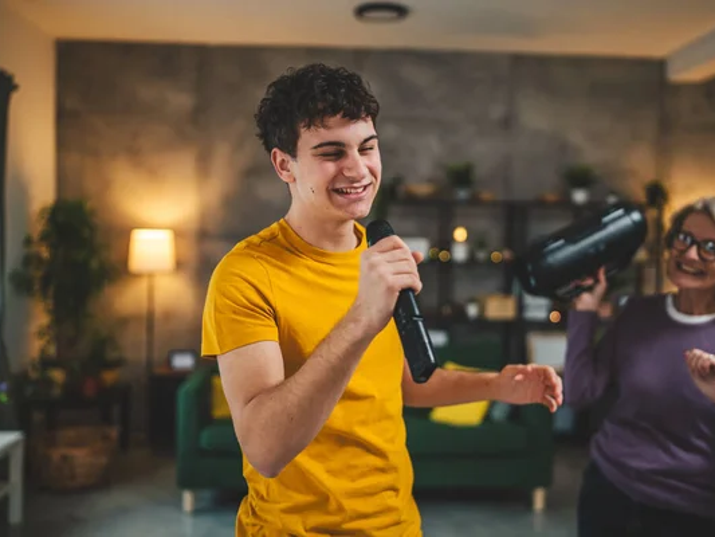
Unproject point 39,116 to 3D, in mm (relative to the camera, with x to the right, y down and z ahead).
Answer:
(-2174, -1042, 4730)

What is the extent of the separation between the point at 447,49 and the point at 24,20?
291 cm

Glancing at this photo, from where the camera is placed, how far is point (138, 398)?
522cm

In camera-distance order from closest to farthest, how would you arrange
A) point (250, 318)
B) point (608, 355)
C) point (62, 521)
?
point (250, 318) < point (608, 355) < point (62, 521)

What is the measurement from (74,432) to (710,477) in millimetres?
3660

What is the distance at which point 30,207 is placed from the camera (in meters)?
4.58

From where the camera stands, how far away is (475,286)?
5.27 metres

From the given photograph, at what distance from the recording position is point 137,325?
16.9ft

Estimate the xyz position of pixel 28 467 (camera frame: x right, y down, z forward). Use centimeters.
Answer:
(-201, 122, 423)

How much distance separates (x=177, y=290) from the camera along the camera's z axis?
203 inches

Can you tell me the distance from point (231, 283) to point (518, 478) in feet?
10.3

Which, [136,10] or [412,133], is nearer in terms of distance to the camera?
[136,10]

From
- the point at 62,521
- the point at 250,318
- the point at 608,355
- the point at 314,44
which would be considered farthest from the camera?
the point at 314,44

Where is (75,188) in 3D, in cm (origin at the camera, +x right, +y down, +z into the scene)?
(-208, -59, 510)

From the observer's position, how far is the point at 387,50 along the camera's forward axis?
5164 millimetres

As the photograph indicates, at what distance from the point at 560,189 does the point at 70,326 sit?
12.2 ft

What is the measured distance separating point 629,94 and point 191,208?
3.49 m

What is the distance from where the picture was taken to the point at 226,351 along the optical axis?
98 cm

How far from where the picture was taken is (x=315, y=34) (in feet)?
15.7

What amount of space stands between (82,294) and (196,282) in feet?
3.06

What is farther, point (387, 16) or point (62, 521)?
point (387, 16)

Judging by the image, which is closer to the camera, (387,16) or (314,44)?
(387,16)

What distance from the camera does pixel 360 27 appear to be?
459 centimetres
